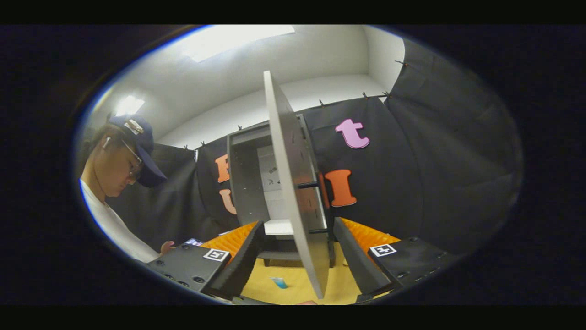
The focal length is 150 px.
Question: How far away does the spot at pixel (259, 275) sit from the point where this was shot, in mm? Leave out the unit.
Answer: 583

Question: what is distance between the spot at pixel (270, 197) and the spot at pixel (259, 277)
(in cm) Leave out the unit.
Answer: 58.1

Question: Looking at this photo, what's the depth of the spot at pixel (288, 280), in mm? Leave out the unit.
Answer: 539

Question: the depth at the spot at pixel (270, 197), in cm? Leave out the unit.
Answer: 96.5

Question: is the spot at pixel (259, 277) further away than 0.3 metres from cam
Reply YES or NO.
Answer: YES

